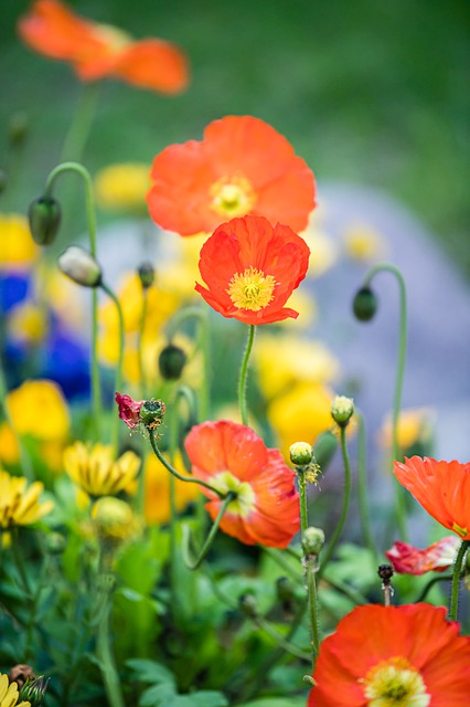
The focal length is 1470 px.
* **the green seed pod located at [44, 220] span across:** 1.3 cm
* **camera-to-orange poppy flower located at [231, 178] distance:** 59.6 cm
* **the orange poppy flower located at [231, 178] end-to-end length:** 6.5 cm
